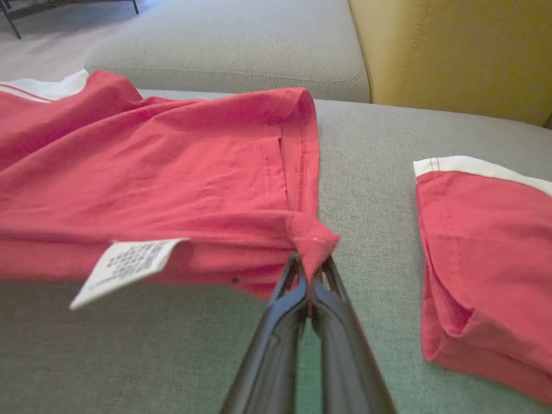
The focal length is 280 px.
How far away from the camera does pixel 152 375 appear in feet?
0.471

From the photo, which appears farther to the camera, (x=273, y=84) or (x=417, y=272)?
(x=273, y=84)

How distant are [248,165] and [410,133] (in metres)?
0.187

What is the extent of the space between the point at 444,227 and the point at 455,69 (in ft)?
1.262

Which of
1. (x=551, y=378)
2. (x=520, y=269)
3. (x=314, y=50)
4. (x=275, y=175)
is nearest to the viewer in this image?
(x=551, y=378)

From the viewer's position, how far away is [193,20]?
638mm

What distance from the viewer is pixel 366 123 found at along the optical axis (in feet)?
1.035

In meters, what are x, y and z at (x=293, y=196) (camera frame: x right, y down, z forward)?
(0.013, -0.007, 0.212)

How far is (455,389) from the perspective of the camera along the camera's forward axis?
131mm

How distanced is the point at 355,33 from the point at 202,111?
611 mm

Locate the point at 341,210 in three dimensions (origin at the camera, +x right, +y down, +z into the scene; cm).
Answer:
(5.0, 0.3, 21.2)

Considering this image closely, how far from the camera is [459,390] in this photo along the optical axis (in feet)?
0.428

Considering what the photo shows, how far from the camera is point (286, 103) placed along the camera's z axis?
27.3 cm

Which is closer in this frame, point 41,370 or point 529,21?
point 41,370

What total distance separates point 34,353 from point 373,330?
0.602 feet

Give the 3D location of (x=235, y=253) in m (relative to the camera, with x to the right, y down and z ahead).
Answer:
(-0.022, 0.026, 0.156)

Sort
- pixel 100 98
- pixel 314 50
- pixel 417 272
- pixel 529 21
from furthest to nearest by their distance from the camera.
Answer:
pixel 314 50 → pixel 529 21 → pixel 100 98 → pixel 417 272

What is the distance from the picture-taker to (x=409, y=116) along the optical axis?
1.134ft

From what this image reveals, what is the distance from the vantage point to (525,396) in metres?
0.125

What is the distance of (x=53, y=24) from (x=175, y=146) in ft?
7.704

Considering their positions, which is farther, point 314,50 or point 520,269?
point 314,50

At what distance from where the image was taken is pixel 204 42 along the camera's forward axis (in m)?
0.563

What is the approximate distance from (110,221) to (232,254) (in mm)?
95
